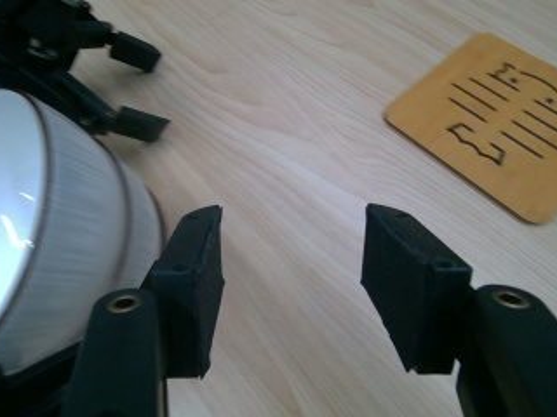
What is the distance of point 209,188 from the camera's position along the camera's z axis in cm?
28.4

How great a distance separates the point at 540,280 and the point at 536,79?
0.178m

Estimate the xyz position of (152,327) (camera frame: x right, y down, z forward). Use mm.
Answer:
(-20, 19, 60)

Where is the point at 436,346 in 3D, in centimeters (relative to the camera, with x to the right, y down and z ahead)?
(3.1, 2.7, 7.6)

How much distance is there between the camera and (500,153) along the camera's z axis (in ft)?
0.948

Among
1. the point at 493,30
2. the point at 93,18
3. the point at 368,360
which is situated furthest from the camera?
the point at 493,30

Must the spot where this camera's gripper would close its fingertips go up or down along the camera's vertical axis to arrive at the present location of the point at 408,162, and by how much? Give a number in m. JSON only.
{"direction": "up", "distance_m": 0.041}

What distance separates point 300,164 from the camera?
29.2cm

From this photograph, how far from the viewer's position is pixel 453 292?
0.235ft

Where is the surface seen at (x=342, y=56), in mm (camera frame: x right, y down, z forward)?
(57, -138, 344)

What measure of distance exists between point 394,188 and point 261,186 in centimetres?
9.7

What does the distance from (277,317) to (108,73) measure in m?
0.269

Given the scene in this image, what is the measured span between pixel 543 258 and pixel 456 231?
5.6cm

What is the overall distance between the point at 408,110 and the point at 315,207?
0.116 metres

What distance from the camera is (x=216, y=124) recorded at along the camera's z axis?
1.024ft

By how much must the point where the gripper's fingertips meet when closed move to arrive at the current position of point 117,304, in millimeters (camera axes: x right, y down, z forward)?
(-33, 11, -45)

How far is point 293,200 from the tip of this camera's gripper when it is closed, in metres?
0.166

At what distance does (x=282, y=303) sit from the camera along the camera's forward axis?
0.244 m

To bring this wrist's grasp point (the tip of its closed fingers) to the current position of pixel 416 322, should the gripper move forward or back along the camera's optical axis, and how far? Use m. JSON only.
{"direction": "back", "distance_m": 0.037}

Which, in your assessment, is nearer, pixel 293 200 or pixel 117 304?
pixel 117 304

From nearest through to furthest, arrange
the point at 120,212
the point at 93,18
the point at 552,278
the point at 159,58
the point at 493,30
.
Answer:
the point at 120,212, the point at 552,278, the point at 93,18, the point at 159,58, the point at 493,30

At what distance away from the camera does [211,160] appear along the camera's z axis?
0.295 m

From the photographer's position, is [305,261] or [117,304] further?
[305,261]

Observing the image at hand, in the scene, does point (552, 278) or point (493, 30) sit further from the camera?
point (493, 30)

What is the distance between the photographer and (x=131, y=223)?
0.535ft

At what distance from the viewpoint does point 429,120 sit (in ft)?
0.997
